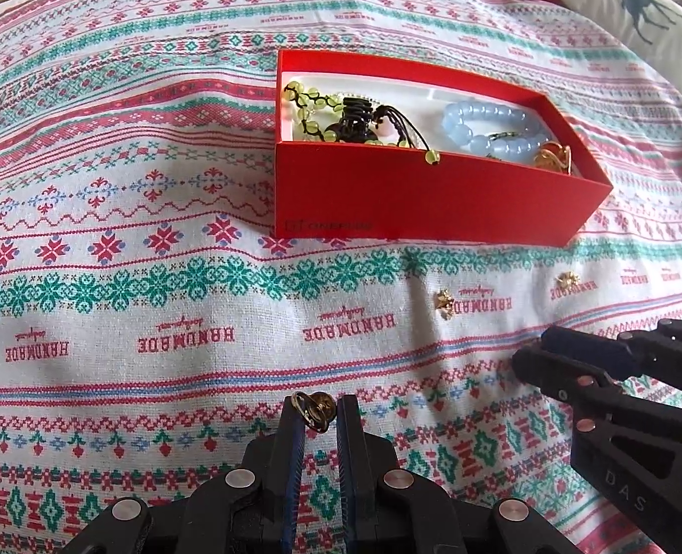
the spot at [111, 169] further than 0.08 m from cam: Yes
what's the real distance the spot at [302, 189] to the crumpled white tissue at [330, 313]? I can't tell, because I don't see any crumpled white tissue.
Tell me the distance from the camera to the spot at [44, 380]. 0.113 m
